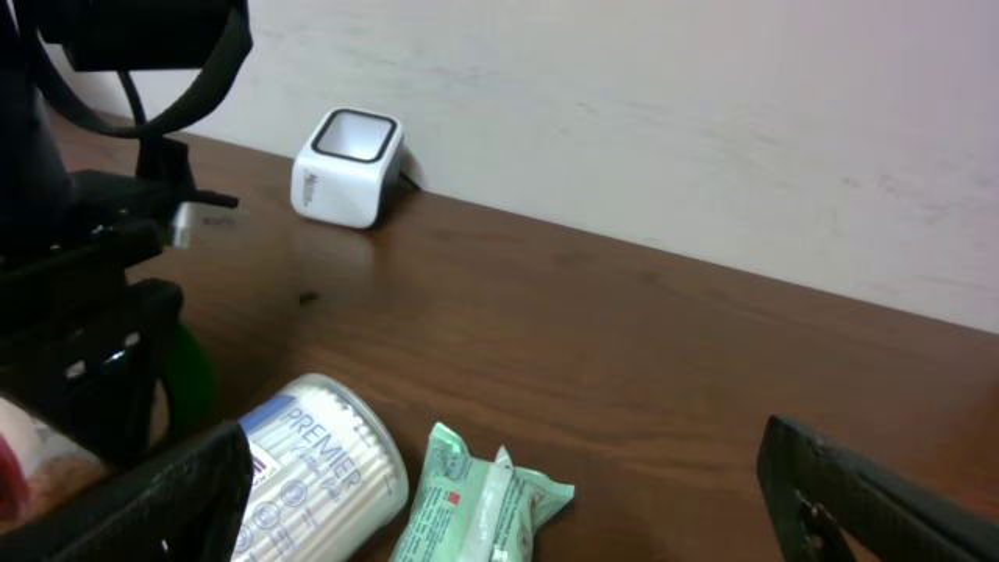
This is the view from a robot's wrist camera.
Moving straight from the camera at a steady speed, which of the long green plastic packet at <484, 501> or the white cube scanner would be reached later? Answer in JSON.
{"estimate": "the white cube scanner"}

If the gripper's shell got scuffed by the white cube scanner, which side, right or left in the camera's view, would the scuff most likely be on? Answer in JSON.
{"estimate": "left"}

After exchanging the two side halves of this picture, would the left half contain the white cube scanner? Answer in JSON.
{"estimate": "no"}

